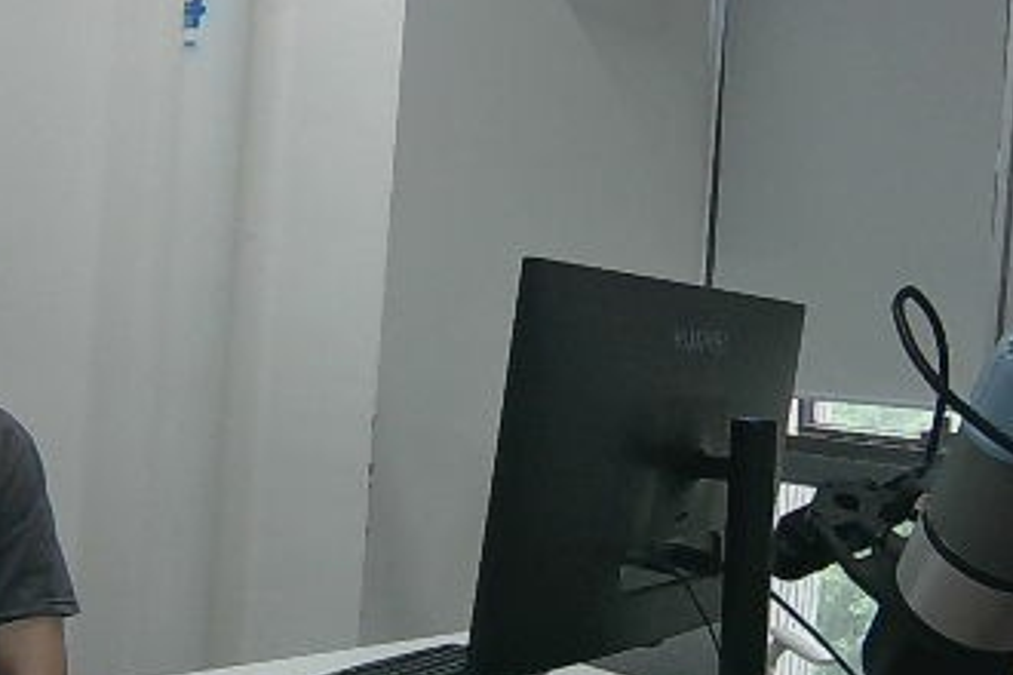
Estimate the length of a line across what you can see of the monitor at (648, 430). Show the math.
Real size ≈ 31.5 cm
Opposite edges: (617, 653), (669, 282)
Size in the image = √((669 - 617)² + (653 - 282)²) = 375 px
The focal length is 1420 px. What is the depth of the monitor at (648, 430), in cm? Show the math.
Depth = focal length · real size / size in the image = 1420 · 31.5 / 375 = 119.3 cm
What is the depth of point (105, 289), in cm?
256.6
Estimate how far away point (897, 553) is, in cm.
72.8
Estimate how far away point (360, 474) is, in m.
2.418
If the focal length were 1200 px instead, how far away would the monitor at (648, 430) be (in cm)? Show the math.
Depth = focal length · real size / size in the image = 1200 · 31.5 / 375 = 100.8 cm
